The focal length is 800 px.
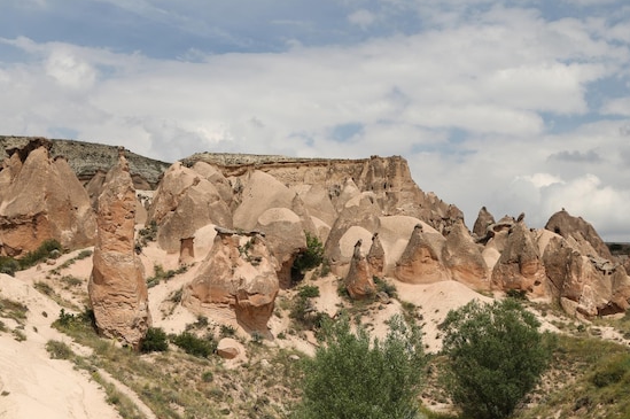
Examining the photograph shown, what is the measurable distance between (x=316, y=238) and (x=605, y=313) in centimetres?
1657

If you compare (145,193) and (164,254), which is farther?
(145,193)

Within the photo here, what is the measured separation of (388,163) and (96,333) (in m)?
54.4

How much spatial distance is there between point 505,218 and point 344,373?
106 feet

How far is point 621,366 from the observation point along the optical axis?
23.5 metres

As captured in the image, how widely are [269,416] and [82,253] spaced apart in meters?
12.9

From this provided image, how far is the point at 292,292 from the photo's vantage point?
39543 millimetres

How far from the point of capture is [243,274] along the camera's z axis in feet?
103

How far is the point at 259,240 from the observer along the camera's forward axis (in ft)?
109

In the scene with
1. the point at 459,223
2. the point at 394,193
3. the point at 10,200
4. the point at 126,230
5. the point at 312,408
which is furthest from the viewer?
the point at 394,193

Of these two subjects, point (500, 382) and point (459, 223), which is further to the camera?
point (459, 223)

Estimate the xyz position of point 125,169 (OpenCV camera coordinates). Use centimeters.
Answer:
(-625, -133, 2667)

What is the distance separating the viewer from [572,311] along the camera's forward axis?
40636 millimetres

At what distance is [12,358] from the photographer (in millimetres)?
19362

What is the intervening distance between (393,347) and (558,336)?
1443cm

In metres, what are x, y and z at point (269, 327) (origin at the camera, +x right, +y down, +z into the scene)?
(-1.91, 4.93, 33.63)

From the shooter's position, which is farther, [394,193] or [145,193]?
[394,193]

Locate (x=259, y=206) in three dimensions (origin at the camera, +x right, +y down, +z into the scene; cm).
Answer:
(-312, -19, 4561)

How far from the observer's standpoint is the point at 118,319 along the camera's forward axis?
25.5m

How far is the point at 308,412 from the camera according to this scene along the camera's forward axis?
2133cm

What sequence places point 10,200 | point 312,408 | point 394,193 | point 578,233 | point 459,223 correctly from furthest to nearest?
point 394,193, point 578,233, point 459,223, point 10,200, point 312,408

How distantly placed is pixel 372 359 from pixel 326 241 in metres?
22.6

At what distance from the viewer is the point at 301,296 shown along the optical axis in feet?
127
